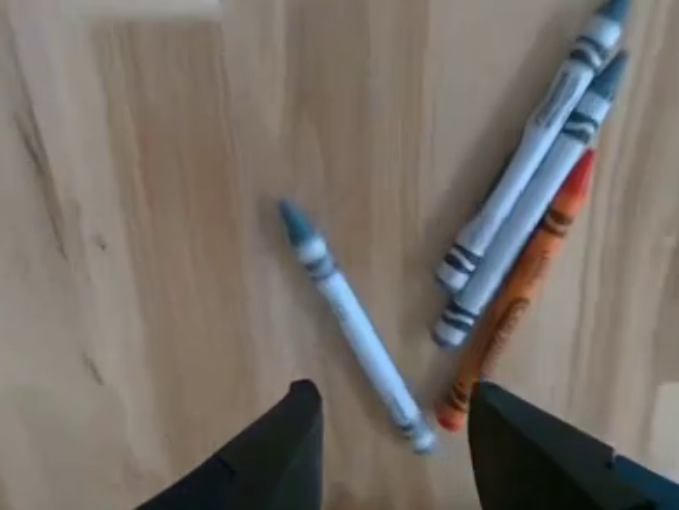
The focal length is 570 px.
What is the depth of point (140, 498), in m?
0.190
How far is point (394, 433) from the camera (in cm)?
18.7
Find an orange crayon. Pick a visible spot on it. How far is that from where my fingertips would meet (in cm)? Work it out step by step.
Where the fingertips would meet: at (404, 406), depth ≈ 10.9 cm
Orange crayon: at (532, 265), depth ≈ 16.2 cm
Ahead = object depth - fingertip depth = 16.2 - 10.9 = 5.3 cm
Right of the fingertips ≈ 4.2 cm
Down from the fingertips ≈ -3.1 cm
Distance = sqrt(ahead^2 + right^2 + down^2) = sqrt(5.3^2 + 4.2^2 + (-3.1)^2) = 7.4 cm
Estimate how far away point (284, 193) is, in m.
0.156
